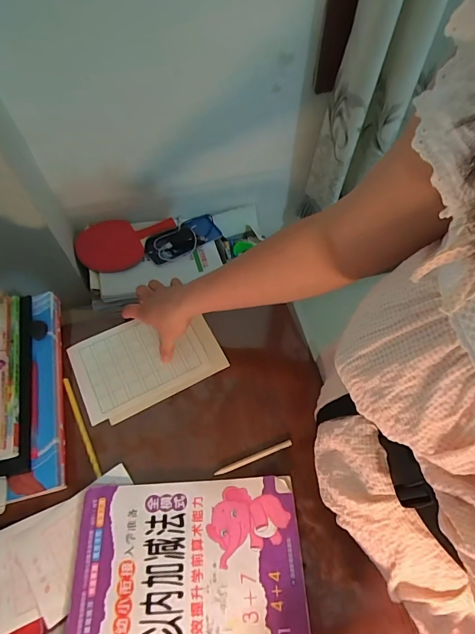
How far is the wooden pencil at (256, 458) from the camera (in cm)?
49.2
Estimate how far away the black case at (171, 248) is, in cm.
95.4
